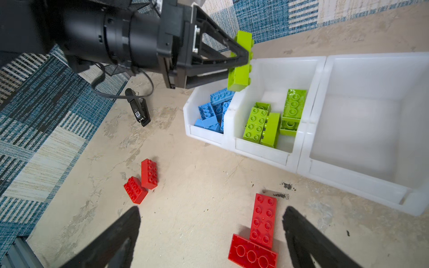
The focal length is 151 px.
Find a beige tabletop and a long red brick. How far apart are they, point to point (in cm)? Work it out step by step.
Beige tabletop: pixel (197, 185), depth ≈ 32.0 cm
Long red brick: pixel (264, 218), depth ≈ 22.7 cm
Gap in the image plane ≈ 11.1 cm
Depth gap = 32.0 - 22.7 = 9.3 cm
Distance = √(gap in the image plane² + depth gap²) = √(11.1² + 9.3²) = 14.5 cm
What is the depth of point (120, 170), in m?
0.45
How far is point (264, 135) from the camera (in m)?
0.27
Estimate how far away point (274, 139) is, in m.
0.26
